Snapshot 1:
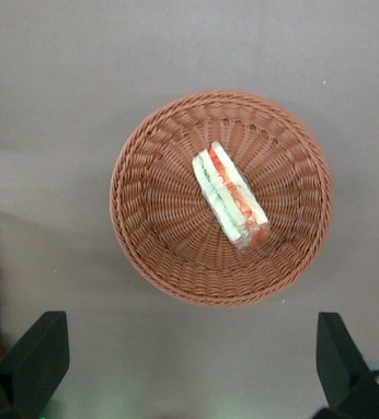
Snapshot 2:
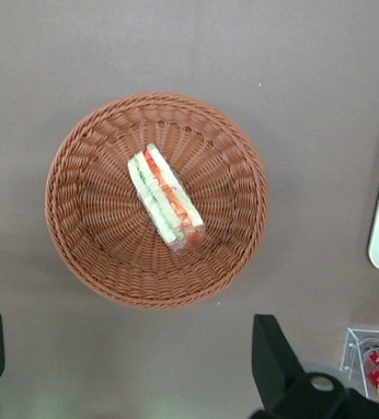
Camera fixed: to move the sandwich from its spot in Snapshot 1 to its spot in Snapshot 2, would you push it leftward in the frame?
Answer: yes
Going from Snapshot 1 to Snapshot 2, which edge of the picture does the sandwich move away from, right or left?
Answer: right
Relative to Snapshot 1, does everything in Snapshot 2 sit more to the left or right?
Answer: left
